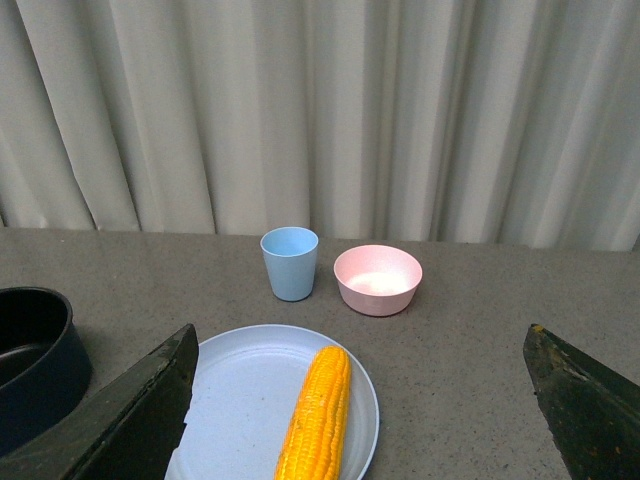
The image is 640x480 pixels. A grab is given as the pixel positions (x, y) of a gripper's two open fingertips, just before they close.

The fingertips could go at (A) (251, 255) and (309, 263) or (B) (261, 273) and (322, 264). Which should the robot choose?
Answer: B

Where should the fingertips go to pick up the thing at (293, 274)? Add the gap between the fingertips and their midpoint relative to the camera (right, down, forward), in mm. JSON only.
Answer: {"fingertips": [[258, 271], [323, 266]], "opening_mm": 87, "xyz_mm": [-39, 33, 534]}

